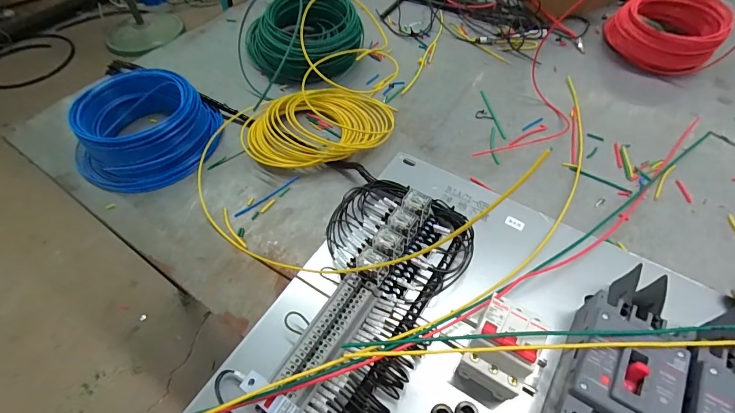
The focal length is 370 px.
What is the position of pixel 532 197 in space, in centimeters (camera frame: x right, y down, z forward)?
(22.9, -1.2, 51.5)

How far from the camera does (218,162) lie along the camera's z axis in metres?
0.573

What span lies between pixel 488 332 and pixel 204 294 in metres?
0.323

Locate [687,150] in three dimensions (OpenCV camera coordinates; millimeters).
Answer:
(471, -83, 546)

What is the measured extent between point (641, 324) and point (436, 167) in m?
0.300

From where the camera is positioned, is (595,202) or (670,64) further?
(670,64)

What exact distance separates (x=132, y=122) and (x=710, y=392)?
799 millimetres

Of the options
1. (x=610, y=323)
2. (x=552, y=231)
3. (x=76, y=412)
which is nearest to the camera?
(x=610, y=323)

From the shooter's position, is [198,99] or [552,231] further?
[198,99]

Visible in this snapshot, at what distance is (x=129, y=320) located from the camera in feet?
3.565

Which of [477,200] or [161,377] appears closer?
[477,200]

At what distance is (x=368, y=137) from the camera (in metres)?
0.580

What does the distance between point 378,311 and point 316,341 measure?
6.9cm

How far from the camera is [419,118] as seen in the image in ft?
1.991

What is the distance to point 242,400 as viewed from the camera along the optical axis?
0.300 m

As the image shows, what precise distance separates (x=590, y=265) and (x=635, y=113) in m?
0.325

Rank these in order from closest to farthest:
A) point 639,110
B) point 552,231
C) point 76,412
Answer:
1. point 552,231
2. point 639,110
3. point 76,412

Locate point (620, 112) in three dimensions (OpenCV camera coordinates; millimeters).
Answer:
(412, -153, 604)

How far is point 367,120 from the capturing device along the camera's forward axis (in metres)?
0.603

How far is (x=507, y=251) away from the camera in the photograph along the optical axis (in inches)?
17.73

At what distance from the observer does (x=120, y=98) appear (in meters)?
0.598

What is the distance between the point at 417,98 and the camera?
2.112ft

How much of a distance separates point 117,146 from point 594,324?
0.595 m
